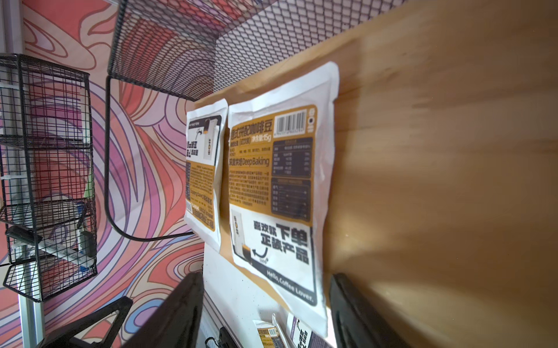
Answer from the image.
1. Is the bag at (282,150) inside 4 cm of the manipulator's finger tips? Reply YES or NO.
NO
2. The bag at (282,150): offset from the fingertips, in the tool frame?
0.5 cm to the right, then 5.0 cm up, then 4.0 cm forward
